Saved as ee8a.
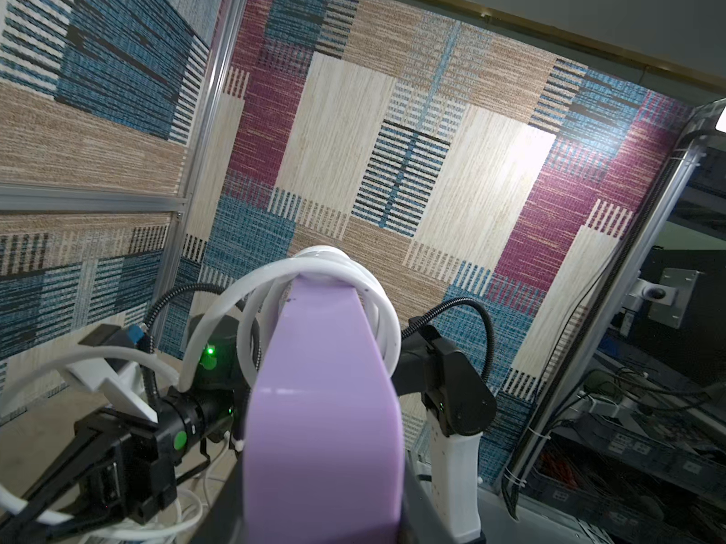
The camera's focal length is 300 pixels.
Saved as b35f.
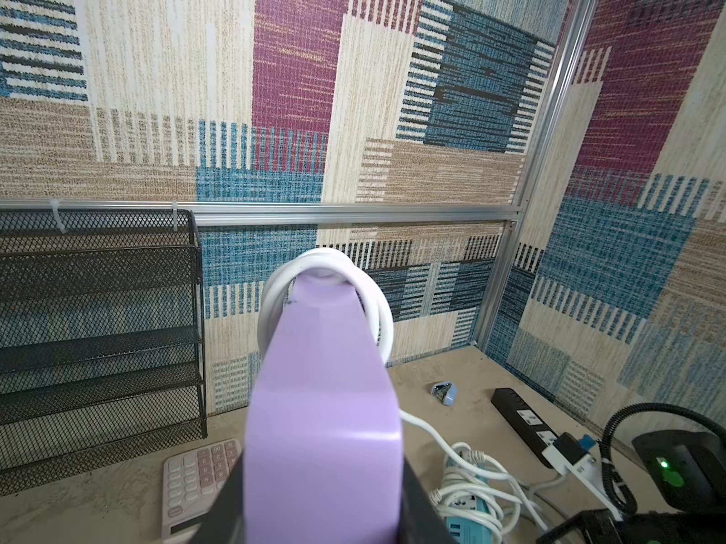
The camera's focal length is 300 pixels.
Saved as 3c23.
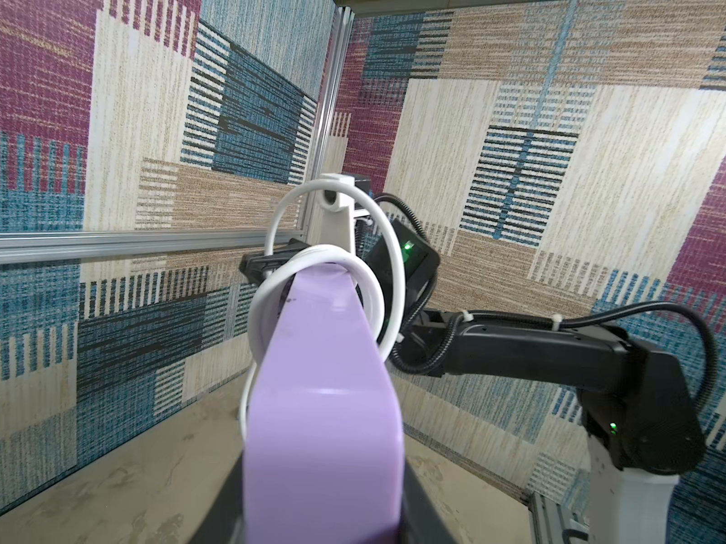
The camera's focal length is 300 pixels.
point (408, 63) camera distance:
741 mm
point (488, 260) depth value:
730 mm
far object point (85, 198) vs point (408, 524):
point (85, 198)
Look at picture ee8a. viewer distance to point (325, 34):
671 mm
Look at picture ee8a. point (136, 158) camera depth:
544 mm
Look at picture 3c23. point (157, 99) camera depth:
421 mm
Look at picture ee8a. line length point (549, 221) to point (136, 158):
896 mm
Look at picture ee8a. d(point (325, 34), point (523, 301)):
743 mm
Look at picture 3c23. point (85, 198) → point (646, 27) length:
946 mm
